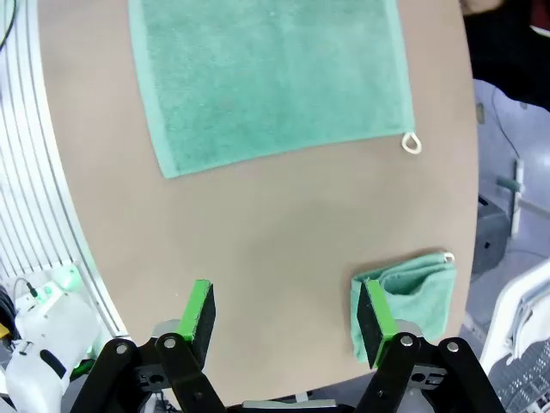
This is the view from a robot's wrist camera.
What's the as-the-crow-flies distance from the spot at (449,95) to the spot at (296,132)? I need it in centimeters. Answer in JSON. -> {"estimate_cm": 23.9}
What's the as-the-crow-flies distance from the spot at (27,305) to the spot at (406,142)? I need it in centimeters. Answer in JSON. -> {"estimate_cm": 76.1}
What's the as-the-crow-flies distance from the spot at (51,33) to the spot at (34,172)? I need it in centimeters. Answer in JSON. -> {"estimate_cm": 28.6}
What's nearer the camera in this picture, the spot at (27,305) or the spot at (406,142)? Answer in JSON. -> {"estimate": "spot at (406,142)"}
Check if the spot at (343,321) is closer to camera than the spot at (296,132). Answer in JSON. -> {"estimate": false}
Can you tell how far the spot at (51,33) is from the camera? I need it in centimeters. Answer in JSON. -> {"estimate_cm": 27.6}
